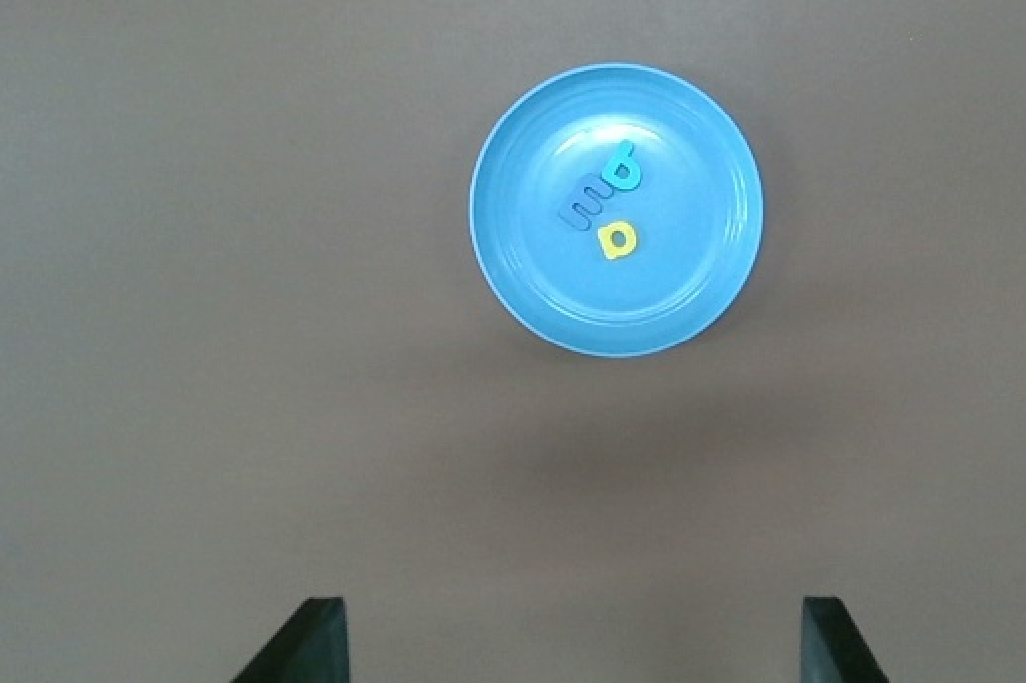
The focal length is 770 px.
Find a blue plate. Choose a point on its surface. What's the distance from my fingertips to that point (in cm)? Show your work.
Where the fingertips would meet: pixel (577, 615), depth: about 16.4 cm
Blue plate: pixel (616, 184), depth: about 53.0 cm
Forward = object depth - fingertip depth = 53.0 - 16.4 = 36.6 cm
Right of the fingertips: about 0.4 cm
Down from the fingertips: about -15.8 cm
Distance = sqrt(forward^2 + right^2 + down^2) = sqrt(36.6^2 + 0.4^2 + (-15.8)^2) = 39.9 cm
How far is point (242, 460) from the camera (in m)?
0.59
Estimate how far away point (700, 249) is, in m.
0.54
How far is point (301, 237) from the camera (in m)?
0.55
